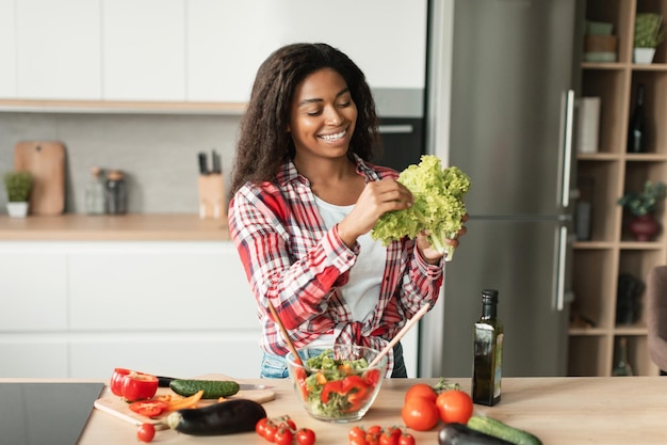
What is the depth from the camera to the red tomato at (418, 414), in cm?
133.8
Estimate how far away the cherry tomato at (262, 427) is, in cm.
130.4
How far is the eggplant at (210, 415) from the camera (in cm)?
130.9
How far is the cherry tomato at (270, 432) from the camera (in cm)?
128.1
